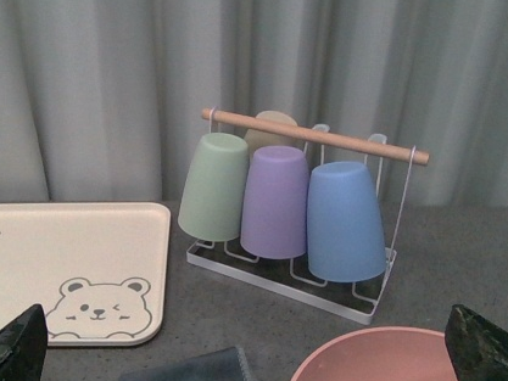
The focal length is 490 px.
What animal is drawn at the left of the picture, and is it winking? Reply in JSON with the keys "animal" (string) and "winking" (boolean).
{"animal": "bear", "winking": true}
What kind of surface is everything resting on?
A dark grey, fabric-like surface
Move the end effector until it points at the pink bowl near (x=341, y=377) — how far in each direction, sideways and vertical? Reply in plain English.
Getting the TCP in line with the pink bowl near (x=341, y=377) takes 10.6 centimeters to the right and 23.6 centimeters down.
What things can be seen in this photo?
Cups on a rack, tray, pink bowl, dark cloth, curtain
